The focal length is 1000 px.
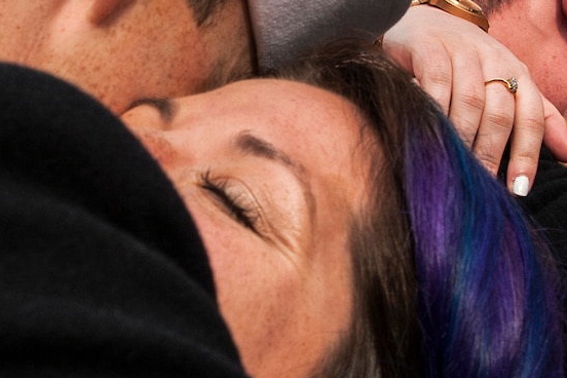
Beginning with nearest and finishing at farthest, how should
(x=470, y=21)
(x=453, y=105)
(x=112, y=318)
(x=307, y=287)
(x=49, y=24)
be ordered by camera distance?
(x=112, y=318), (x=307, y=287), (x=49, y=24), (x=453, y=105), (x=470, y=21)

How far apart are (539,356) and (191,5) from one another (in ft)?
2.63

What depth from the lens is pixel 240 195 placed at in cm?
132

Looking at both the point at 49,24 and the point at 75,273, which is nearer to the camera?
the point at 75,273

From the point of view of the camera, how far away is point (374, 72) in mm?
1731

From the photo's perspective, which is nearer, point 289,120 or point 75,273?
point 75,273

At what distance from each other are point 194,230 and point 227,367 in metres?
0.18

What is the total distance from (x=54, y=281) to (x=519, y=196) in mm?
1454

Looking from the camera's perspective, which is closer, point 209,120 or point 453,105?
point 209,120

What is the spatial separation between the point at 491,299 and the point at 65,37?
772 millimetres

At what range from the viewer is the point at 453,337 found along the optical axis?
1426mm

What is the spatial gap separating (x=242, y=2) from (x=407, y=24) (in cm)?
87

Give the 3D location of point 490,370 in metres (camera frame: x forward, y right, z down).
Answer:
(1.41, 0.29, 0.26)

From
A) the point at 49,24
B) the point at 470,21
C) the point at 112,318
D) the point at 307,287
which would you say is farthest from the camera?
the point at 470,21

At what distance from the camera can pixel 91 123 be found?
36.2 inches

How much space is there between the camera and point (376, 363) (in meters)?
1.42

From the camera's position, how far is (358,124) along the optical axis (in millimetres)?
1592

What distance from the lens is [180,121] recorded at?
59.1 inches

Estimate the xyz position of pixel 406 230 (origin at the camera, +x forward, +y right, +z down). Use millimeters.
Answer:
(1473, 181, 62)

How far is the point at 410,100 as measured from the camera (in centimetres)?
167

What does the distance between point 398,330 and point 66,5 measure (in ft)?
2.35

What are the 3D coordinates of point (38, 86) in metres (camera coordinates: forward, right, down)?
(0.91, -0.22, -0.09)

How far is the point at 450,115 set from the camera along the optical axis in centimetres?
211
